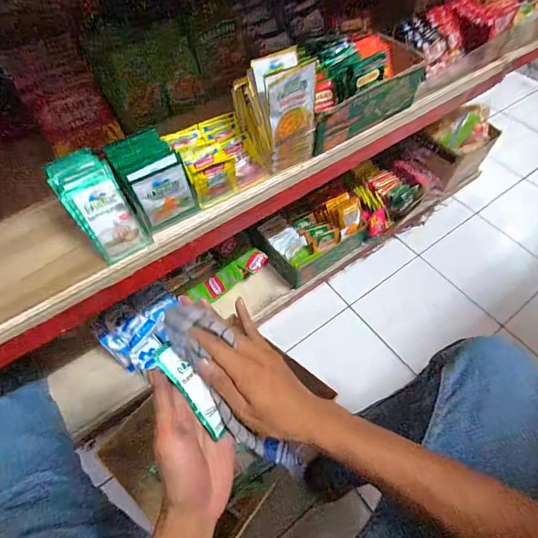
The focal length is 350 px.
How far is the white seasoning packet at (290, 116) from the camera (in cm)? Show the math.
Edges: (291, 69), (290, 167)
True size: about 14.7 cm
Apparent size = sqrt((291 - 290)^2 + (167 - 69)^2) = 98 px
Distance = focal length * true size / apparent size = 350 * 14.7 / 98 = 52.5 cm
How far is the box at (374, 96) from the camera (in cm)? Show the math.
Edges: (378, 33), (317, 155)
True size: about 24.1 cm
Apparent size = sqrt((378 - 317)^2 + (155 - 33)^2) = 136 px
Distance = focal length * true size / apparent size = 350 * 24.1 / 136 = 62.0 cm
